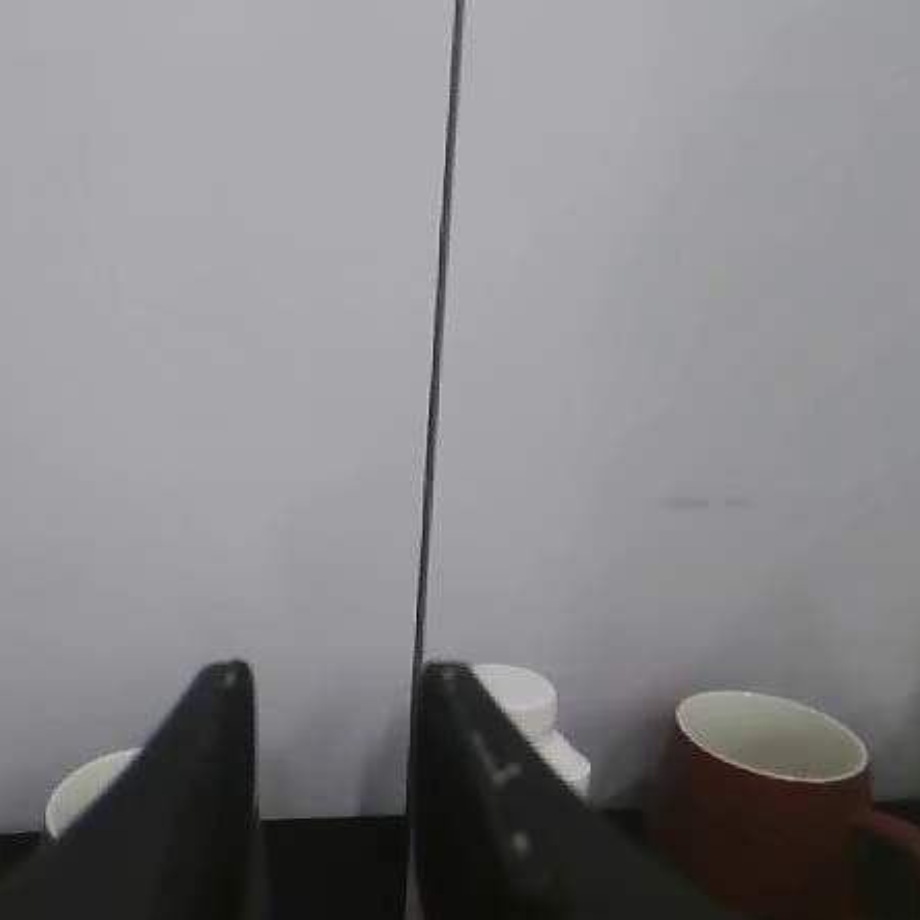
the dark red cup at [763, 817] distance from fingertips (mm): 380
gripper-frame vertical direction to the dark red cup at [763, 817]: down
